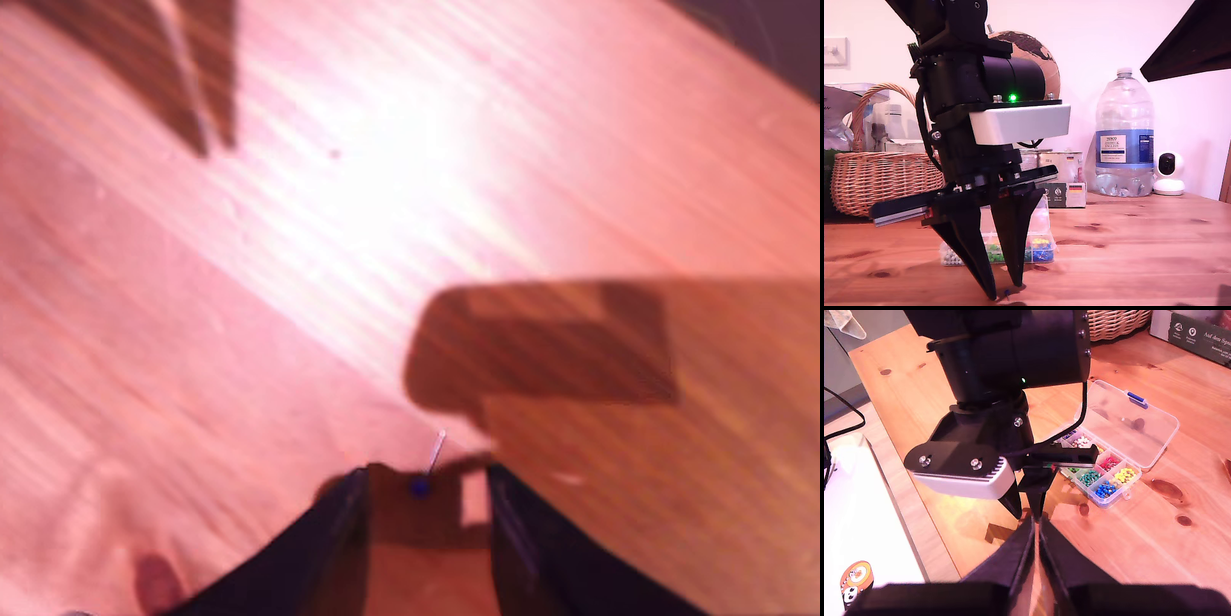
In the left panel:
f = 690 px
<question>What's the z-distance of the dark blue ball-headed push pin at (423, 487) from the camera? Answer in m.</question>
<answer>Looks like 0.130 meters.</answer>
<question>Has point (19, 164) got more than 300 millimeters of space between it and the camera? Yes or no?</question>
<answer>No.</answer>
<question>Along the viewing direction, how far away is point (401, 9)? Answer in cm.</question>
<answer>Depth: 12.7 centimeters.</answer>
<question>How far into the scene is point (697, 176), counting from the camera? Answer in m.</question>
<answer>It's 0.122 meters away.</answer>
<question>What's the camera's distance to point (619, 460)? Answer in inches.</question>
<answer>Close to 5.0 inches.</answer>
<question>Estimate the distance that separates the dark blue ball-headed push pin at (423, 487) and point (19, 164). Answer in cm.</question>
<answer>Around 10.2 centimeters.</answer>
